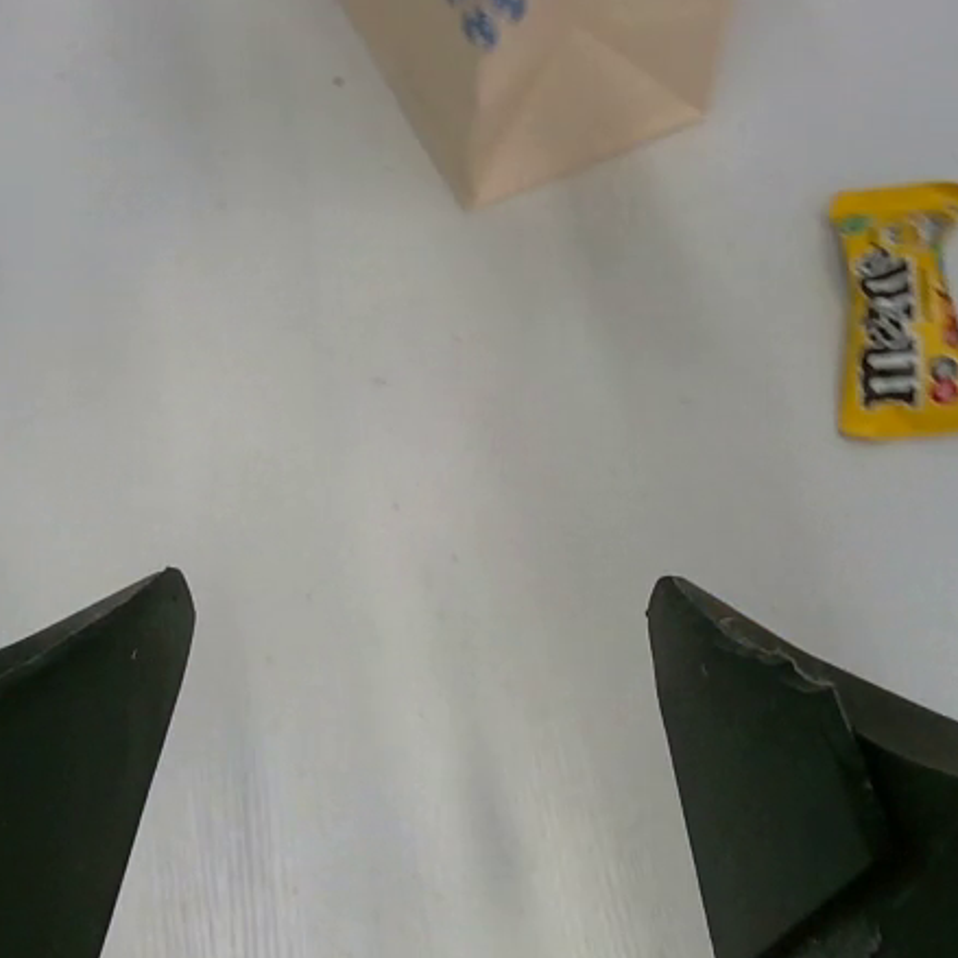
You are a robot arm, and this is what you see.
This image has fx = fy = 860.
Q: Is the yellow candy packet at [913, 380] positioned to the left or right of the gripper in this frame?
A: right
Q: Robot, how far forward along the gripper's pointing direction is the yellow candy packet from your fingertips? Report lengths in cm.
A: 21.6
